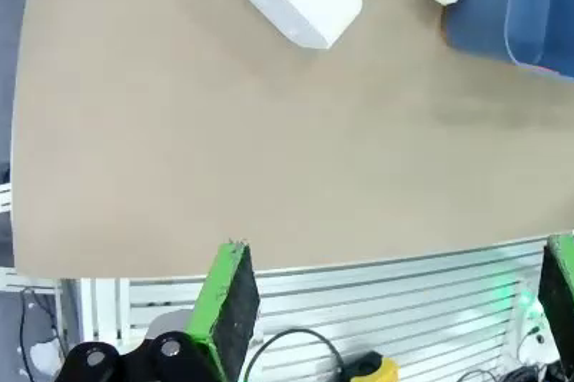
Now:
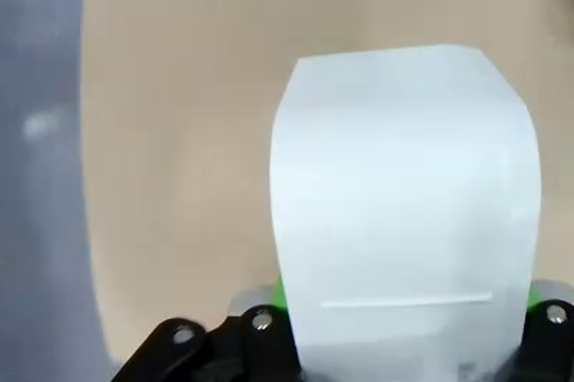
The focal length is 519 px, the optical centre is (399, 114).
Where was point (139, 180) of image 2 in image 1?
[62, 89]
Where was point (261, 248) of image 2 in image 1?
[161, 156]
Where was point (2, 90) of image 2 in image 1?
out of view
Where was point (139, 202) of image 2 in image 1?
[59, 110]
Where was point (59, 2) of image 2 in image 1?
out of view
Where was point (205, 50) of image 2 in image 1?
out of view
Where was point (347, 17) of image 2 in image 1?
out of view
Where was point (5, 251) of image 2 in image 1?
out of view
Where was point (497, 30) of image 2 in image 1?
out of view
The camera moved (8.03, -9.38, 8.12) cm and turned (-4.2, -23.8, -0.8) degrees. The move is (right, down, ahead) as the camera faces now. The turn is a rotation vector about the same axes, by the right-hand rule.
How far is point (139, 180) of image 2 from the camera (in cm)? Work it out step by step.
Same point in image 1: (62, 89)
Lens distortion: too large to triangulate
Estimated depth ~ 32.1 cm
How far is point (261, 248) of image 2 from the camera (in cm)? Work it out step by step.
Same point in image 1: (161, 156)
Lens distortion: too large to triangulate
Estimated depth ~ 35.5 cm
